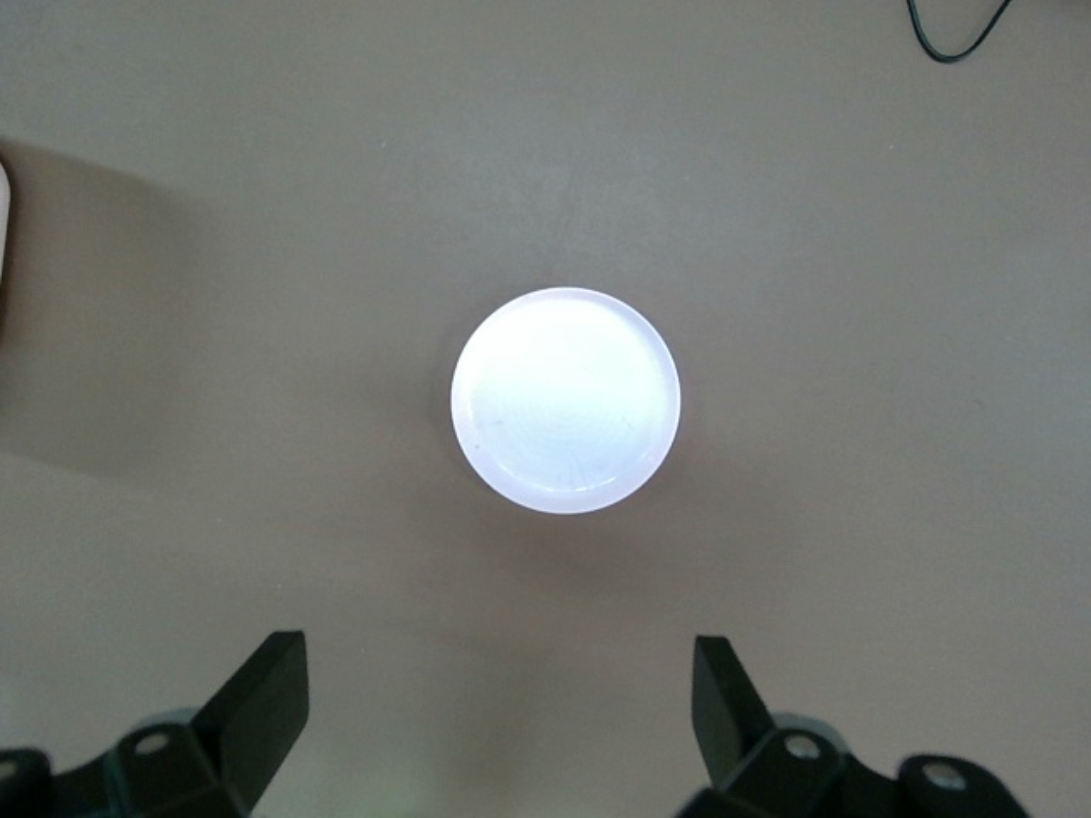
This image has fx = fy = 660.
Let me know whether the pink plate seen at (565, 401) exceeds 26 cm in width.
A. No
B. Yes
A. No
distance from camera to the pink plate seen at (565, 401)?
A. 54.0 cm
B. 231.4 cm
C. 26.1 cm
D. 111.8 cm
A. 54.0 cm
